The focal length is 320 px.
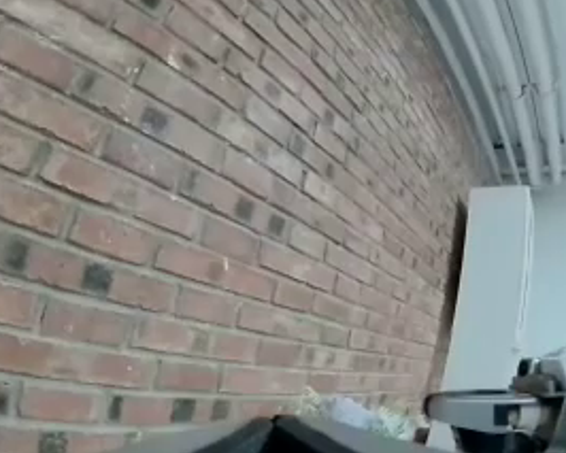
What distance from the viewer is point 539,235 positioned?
6.755 feet

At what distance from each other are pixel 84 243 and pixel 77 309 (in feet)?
0.282

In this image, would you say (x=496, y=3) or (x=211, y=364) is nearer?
(x=211, y=364)

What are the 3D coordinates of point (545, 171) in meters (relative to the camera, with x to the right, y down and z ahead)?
(1.911, -0.451, 1.993)

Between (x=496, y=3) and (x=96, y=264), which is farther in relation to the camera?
(x=496, y=3)

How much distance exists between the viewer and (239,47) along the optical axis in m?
0.556

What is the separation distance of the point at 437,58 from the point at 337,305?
1276 millimetres

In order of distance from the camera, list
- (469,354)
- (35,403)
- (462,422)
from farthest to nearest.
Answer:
1. (469,354)
2. (35,403)
3. (462,422)

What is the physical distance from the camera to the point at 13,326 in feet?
0.993

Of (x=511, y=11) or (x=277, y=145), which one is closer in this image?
(x=277, y=145)

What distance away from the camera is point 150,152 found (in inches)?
17.35

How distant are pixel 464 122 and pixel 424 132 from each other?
0.691 m

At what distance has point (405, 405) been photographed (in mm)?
1067

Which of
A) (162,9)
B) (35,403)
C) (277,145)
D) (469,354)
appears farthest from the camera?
(469,354)

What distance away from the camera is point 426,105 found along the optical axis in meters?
1.194

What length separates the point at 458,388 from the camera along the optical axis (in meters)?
1.096

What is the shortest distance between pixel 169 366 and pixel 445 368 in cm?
117.2

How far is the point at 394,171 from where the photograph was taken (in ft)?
3.157

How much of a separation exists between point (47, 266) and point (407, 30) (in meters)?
1.352

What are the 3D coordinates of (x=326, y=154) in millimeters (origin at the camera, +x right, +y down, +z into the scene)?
(98, -165, 725)

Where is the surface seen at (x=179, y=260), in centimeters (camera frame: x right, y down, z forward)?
(-15.5, 5.0, 46.8)

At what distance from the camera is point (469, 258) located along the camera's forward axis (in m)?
1.287

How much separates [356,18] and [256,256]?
0.755 m
